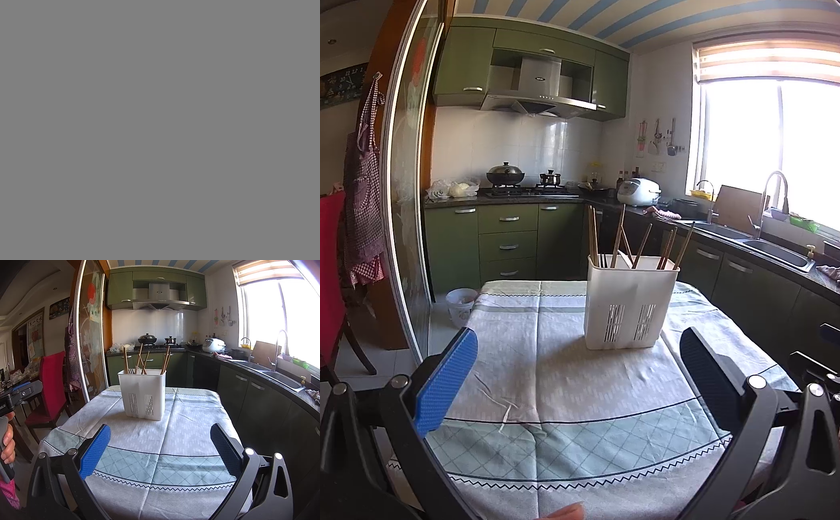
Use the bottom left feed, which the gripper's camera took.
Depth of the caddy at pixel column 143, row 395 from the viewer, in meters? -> 0.369 meters
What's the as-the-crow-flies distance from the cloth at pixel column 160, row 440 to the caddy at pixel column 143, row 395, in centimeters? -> 13.9 centimeters
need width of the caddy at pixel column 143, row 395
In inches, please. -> 5.5 inches
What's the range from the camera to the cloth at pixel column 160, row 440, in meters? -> 0.321 meters
